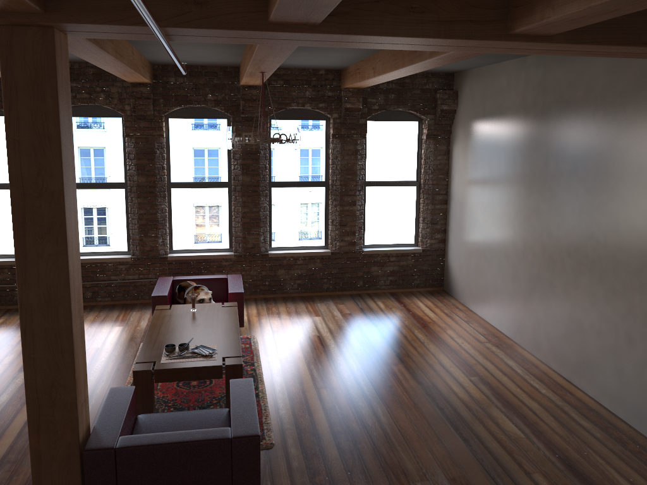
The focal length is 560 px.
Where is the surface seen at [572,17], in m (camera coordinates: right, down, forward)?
(1.30, -1.04, 2.93)

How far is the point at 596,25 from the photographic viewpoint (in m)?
3.54

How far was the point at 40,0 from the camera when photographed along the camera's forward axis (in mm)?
2869

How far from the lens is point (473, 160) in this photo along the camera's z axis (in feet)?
25.8

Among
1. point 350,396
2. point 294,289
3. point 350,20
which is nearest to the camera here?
point 350,20

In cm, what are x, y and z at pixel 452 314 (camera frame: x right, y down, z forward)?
(180, 136, 781)

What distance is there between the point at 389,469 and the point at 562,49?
10.7ft

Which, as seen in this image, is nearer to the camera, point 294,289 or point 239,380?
point 239,380

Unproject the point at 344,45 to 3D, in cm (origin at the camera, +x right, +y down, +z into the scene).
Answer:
(14, -113, 368)

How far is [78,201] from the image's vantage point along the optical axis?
26.1 ft

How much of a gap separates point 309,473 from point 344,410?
99cm

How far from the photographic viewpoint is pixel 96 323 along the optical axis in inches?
287

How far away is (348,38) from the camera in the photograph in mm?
3420

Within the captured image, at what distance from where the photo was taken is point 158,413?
429 cm

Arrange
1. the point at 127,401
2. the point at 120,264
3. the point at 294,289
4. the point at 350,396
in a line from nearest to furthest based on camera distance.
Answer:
the point at 127,401 → the point at 350,396 → the point at 120,264 → the point at 294,289

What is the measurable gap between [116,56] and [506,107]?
179 inches

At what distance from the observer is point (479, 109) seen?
7.64 meters

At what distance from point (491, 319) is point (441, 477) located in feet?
11.8

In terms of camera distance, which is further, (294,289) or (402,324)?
(294,289)

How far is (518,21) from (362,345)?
4349 millimetres

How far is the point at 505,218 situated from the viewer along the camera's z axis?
701cm

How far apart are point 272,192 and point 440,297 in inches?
120

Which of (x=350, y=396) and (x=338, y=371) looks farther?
(x=338, y=371)
